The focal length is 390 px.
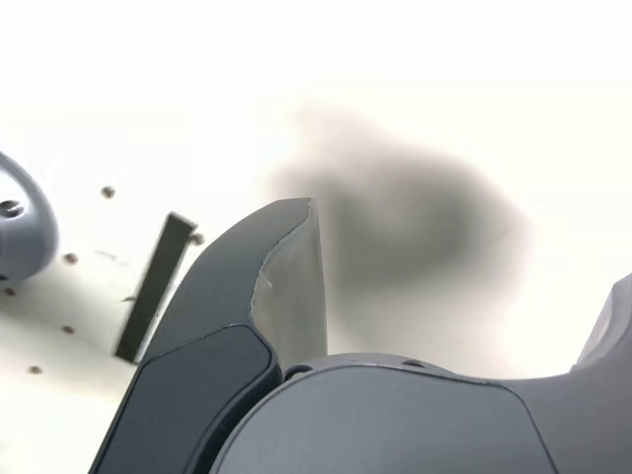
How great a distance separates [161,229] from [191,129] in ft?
0.236

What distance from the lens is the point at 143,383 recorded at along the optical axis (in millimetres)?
67

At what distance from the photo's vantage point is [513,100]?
7.75 inches

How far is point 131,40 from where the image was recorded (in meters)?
0.206

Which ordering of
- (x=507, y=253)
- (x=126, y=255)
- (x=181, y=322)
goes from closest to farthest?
(x=181, y=322)
(x=507, y=253)
(x=126, y=255)

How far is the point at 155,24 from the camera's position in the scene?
20.1 cm

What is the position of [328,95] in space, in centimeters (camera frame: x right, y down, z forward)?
(0.8, -7.6, 20.6)

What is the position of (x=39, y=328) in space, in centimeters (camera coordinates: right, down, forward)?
(-22.2, 7.3, 30.9)

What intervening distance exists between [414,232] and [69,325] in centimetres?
27.4

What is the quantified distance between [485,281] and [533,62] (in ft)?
0.418

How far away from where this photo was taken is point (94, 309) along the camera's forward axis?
0.293m

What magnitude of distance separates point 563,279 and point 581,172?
0.069 metres

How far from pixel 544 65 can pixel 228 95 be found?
16.3 cm

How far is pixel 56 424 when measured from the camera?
0.363 m

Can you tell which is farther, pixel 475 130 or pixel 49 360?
pixel 49 360

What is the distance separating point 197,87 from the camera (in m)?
0.213

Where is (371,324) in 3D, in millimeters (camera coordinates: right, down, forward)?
(41, 60, 269)

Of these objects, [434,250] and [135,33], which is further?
[434,250]

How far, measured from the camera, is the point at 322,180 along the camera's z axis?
0.747 ft

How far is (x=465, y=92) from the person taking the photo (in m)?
0.198

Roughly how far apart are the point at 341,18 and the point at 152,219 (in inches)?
6.54

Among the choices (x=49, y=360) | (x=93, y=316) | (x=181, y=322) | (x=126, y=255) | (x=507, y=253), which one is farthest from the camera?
(x=49, y=360)

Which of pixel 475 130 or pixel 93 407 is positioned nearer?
pixel 475 130
